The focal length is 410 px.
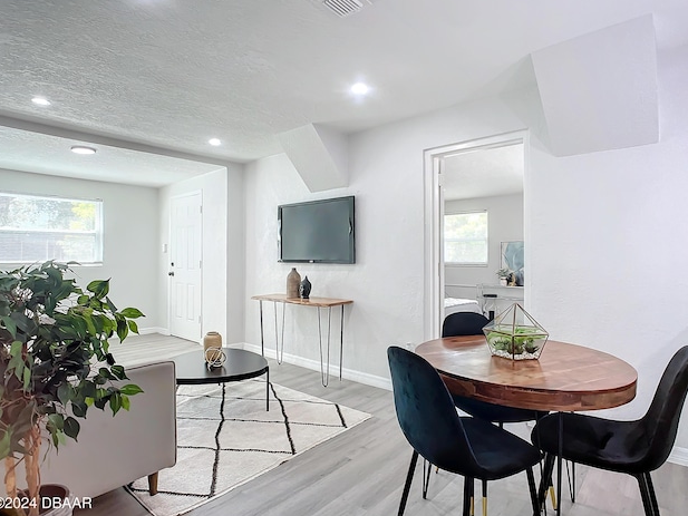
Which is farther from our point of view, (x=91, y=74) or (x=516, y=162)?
(x=516, y=162)

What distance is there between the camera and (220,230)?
216 inches

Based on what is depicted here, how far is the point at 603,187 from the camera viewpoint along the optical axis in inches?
105

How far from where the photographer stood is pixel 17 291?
1.10 metres

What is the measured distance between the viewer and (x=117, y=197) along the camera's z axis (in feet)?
20.9

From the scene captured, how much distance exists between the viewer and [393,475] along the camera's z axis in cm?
228

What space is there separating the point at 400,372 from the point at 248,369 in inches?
68.1

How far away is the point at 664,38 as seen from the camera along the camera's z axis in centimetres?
230

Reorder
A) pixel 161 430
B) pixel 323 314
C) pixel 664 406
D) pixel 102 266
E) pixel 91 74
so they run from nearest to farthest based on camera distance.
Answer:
pixel 664 406, pixel 161 430, pixel 91 74, pixel 323 314, pixel 102 266

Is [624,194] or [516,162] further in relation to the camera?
[516,162]

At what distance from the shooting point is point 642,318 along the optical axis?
253 centimetres

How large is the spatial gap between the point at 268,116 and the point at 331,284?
177 centimetres

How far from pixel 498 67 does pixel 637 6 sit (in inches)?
31.3

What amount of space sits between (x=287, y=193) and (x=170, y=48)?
2489 millimetres

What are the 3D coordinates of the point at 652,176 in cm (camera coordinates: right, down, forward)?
(187, -49, 249)

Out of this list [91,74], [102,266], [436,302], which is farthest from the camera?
[102,266]

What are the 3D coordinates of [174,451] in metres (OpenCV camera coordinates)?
(-0.84, 0.97, 2.07)

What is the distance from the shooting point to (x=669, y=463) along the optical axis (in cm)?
242

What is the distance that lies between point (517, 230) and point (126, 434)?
6.71 meters

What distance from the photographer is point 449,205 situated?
8151mm

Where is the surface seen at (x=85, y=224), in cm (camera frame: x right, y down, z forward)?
(-377, -49, 610)

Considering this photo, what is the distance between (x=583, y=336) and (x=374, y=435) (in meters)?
1.55

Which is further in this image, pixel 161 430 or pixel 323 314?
pixel 323 314
